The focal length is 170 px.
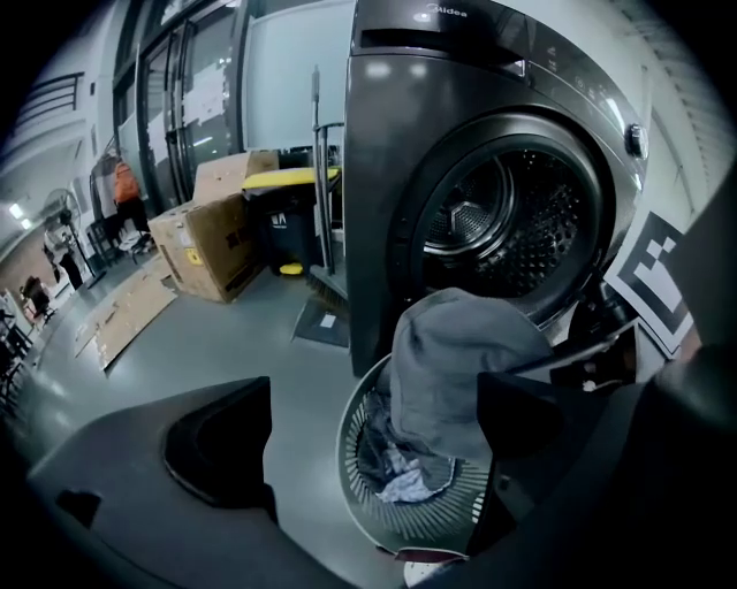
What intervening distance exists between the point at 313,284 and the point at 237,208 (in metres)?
0.588

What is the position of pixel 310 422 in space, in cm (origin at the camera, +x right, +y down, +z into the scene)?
(-18.8, 38.2, 43.3)

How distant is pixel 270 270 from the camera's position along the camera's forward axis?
38.91 inches

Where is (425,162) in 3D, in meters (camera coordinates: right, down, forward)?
(0.060, -0.155, 0.171)

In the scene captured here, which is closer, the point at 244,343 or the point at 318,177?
the point at 318,177

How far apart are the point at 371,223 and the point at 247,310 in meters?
0.813

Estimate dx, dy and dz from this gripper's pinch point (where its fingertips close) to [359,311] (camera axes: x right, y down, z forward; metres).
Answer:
(-0.035, -0.021, 0.230)

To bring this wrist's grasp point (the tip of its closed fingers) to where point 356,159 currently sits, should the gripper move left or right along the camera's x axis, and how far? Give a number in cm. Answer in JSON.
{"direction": "left", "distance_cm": 2.9}

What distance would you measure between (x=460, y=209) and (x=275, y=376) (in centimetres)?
93.1

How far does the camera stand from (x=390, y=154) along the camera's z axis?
0.169 meters

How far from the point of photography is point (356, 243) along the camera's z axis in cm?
25.0

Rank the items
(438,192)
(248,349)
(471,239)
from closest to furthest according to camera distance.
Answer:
(438,192) < (248,349) < (471,239)

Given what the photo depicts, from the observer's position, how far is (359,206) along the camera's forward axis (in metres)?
0.214

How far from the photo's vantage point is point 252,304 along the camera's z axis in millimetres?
770

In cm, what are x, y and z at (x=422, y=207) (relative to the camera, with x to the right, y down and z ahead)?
(6.5, -11.7, 21.5)

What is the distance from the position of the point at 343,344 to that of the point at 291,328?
240 mm

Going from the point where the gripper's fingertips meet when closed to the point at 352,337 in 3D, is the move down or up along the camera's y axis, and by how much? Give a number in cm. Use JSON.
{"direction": "down", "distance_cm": 4.8}

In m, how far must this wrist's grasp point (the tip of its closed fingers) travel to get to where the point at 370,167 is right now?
0.218

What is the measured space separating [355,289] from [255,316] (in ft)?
2.182

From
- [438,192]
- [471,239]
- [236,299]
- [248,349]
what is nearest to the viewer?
[438,192]

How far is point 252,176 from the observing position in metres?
0.598

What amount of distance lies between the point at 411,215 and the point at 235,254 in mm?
933

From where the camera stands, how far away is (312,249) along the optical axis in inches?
33.34

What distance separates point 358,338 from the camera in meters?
0.400

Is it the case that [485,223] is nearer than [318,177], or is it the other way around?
[318,177]

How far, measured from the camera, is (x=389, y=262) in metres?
0.268

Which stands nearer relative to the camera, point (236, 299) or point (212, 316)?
point (212, 316)
